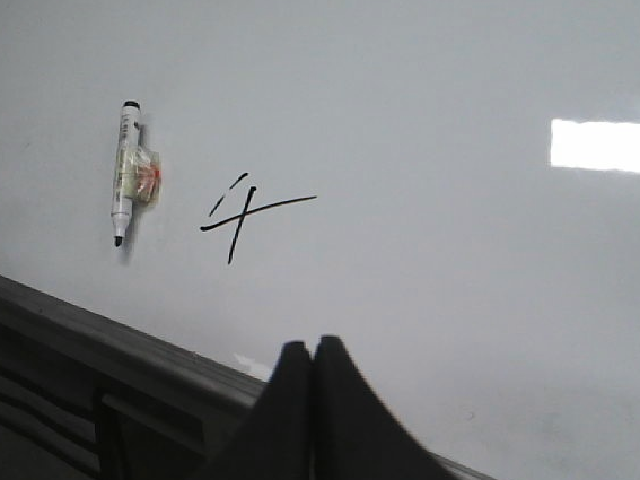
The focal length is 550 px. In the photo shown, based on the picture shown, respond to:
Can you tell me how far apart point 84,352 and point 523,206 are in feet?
1.147

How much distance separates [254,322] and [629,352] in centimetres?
21.7

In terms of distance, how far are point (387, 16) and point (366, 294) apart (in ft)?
0.677

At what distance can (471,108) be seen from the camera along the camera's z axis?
13.72 inches

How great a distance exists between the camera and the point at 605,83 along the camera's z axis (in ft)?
1.035

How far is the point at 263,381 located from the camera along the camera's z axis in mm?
353

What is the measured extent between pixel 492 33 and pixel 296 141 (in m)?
0.150

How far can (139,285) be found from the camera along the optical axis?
43.1 centimetres

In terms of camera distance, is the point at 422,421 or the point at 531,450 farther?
the point at 422,421

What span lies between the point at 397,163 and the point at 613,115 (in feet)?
0.408

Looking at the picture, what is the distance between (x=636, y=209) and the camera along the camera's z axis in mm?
289

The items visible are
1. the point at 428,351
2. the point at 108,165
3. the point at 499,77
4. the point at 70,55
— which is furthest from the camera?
the point at 70,55

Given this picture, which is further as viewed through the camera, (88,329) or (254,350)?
(88,329)

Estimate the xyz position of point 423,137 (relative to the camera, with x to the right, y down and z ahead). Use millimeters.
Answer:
(67, -67, 359)

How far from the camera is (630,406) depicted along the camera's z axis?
0.262m

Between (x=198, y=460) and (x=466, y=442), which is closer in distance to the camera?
(x=466, y=442)

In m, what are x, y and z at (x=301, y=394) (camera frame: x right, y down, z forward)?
(-0.003, 0.025, 0.090)

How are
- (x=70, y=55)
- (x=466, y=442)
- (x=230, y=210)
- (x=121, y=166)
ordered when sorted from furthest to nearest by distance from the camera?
(x=70, y=55), (x=121, y=166), (x=230, y=210), (x=466, y=442)

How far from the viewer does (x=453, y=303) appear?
0.316 metres

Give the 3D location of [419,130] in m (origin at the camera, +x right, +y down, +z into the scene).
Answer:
(0.065, -0.072, 0.361)

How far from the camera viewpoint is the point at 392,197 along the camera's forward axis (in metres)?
0.356

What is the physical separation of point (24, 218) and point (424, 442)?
0.431 meters

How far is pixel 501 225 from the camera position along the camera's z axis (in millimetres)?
318
